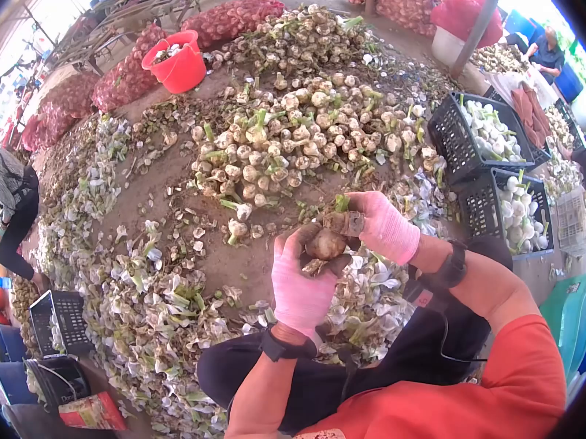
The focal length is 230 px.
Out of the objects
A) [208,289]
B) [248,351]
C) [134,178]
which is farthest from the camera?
[134,178]

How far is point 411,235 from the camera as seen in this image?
9.42 inches

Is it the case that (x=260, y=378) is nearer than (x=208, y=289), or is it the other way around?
(x=260, y=378)

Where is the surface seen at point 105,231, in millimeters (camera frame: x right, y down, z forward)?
(-846, 57, 757)

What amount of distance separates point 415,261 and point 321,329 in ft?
1.433

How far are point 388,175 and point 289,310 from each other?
2.139 ft

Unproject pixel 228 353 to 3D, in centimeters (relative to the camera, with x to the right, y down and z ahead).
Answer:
(-9.6, 20.7, 29.3)

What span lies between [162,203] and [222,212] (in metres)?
0.270

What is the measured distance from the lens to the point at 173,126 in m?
0.852

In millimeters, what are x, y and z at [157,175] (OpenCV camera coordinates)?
(-567, -183, 808)

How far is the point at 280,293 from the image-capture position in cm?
25.3

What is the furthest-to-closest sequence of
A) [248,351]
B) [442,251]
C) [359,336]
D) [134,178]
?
[134,178] → [359,336] → [248,351] → [442,251]

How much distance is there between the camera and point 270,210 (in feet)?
2.377

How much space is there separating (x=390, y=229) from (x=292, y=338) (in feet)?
0.563

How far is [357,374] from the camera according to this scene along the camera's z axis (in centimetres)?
36.9

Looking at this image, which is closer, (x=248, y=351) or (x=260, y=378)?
(x=260, y=378)

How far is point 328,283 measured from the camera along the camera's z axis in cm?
26.0

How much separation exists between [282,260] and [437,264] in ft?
0.638

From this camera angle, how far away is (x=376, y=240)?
24.5 centimetres

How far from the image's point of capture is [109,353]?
0.541 metres

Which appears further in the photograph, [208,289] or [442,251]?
[208,289]

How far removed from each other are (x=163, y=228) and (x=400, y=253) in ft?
2.613

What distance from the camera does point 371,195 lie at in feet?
0.868
